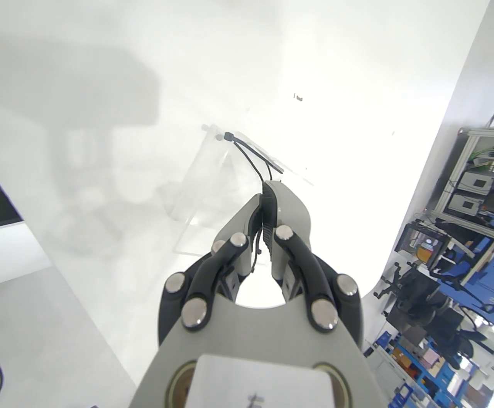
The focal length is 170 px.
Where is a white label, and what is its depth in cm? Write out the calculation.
Pixel: (222, 381)
Edge pixels: (192, 381), (330, 381)
Apparent size = 330 − 192 = 138 px
Physical size ≈ 3.4 cm
Distance = focal length × physical size / apparent size = 170 × 3.4 / 138 = 4.2 cm
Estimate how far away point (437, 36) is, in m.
0.243
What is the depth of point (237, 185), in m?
0.170
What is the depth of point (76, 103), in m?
0.099
